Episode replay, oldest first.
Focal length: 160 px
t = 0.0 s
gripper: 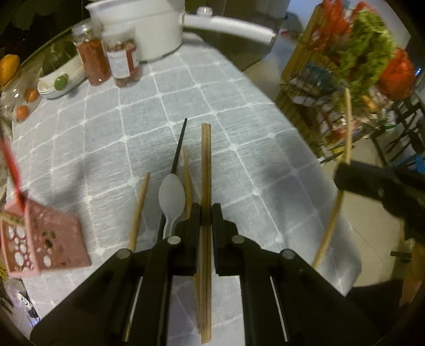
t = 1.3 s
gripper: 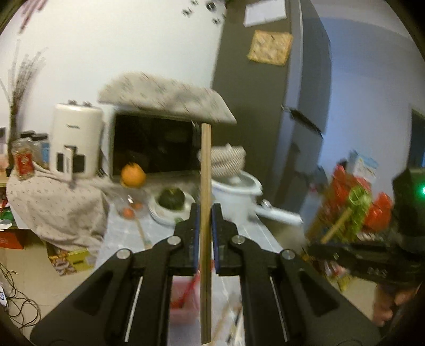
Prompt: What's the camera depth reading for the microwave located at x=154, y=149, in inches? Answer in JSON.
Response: {"estimate_in": 24.0}

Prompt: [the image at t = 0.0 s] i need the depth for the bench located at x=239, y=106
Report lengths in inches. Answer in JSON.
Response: {"estimate_in": 10.4}

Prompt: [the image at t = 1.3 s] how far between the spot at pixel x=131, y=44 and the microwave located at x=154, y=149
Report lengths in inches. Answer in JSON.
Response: {"estimate_in": 24.7}

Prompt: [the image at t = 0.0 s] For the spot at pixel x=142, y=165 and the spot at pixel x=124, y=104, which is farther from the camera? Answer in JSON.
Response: {"estimate": "spot at pixel x=124, y=104"}

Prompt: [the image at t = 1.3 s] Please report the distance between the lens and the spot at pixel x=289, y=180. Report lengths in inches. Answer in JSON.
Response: {"estimate_in": 30.3}

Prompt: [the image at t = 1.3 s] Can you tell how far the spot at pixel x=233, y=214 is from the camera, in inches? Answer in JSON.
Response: {"estimate_in": 21.3}

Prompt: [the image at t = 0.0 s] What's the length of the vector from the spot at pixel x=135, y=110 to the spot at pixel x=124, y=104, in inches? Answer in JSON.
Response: {"estimate_in": 1.2}

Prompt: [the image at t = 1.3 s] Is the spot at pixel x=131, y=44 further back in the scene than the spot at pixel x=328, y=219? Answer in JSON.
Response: {"estimate": true}

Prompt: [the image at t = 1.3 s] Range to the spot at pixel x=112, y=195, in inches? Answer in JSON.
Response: {"estimate_in": 22.6}

